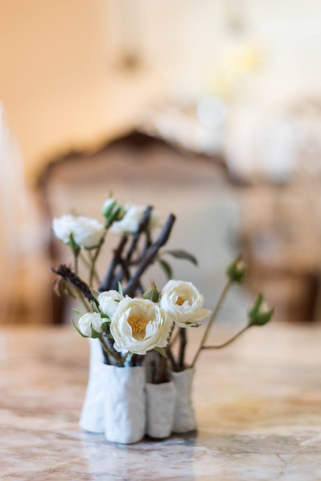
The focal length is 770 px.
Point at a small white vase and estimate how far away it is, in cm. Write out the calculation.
Location: (93, 391)
Edge pixels: (91, 432), (96, 339)
Size in pixels = √((96 - 91)² + (432 - 339)²) = 93 px
Actual size ≈ 9.4 cm
Distance from the camera = focal length × actual size / size in pixels = 770 × 9.4 / 93 = 77.8 cm
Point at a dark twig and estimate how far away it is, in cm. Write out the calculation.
Location: (85, 292)
Edge pixels: (63, 264), (115, 351)
Size in pixels = √((115 - 63)² + (351 - 264)²) = 101 px
Actual size ≈ 9.5 cm
Distance from the camera = focal length × actual size / size in pixels = 770 × 9.5 / 101 = 72.4 cm
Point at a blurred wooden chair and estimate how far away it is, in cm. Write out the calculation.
Location: (157, 189)
Edge pixels: (48, 166), (232, 229)
Size in pixels = √((232 - 48)² + (229 - 166)²) = 194 px
Actual size ≈ 44.8 cm
Distance from the camera = focal length × actual size / size in pixels = 770 × 44.8 / 194 = 177.8 cm
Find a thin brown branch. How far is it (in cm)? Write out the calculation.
Location: (150, 255)
Edge pixels: (127, 293), (174, 215)
Size in pixels = √((174 - 127)² + (293 - 215)²) = 91 px
Actual size ≈ 9.1 cm
Distance from the camera = focal length × actual size / size in pixels = 770 × 9.1 / 91 = 77.0 cm
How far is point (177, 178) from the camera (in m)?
1.798
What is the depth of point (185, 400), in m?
0.778
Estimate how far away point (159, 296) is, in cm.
69.0
